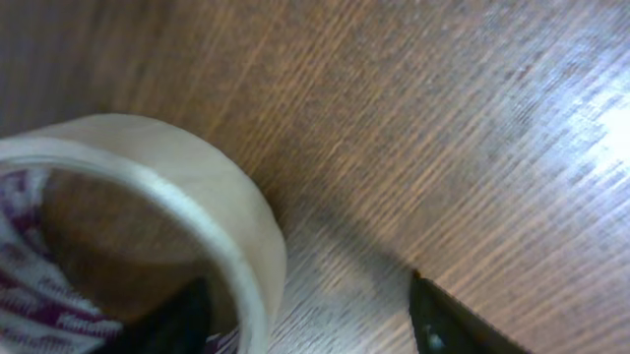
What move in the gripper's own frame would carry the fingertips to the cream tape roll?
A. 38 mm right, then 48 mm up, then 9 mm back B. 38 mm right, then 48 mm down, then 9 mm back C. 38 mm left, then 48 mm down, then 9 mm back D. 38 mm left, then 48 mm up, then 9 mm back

D

